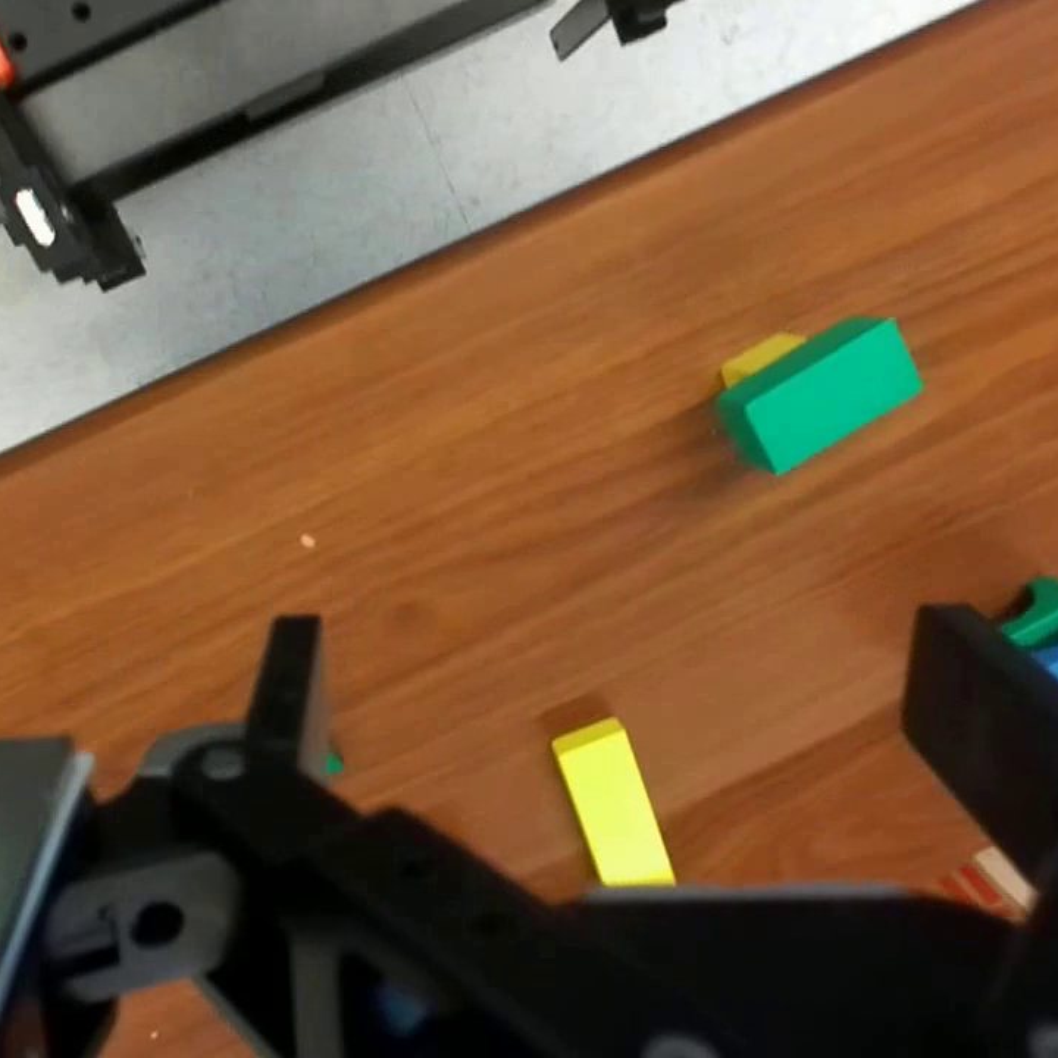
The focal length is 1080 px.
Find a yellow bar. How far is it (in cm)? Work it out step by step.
Location: (591, 751)
Edge pixels: (581, 822), (649, 798)
Size in the image = √((649 - 581)² + (822 - 798)²) = 72 px
Actual size ≈ 3.0 cm
Distance from the camera = focal length · actual size / size in the image = 1080 · 3.0 / 72 = 45.0 cm
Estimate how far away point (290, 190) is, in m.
1.113
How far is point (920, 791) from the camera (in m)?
0.486
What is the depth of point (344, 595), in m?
0.430
